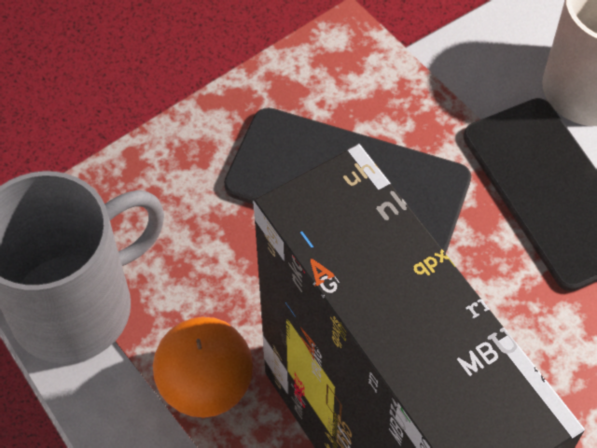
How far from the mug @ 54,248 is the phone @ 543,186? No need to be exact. Approximately 33 centimetres
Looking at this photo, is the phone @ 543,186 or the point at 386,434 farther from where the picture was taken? The phone @ 543,186
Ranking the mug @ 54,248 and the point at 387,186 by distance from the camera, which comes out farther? The mug @ 54,248
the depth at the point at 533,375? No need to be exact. Approximately 53 centimetres
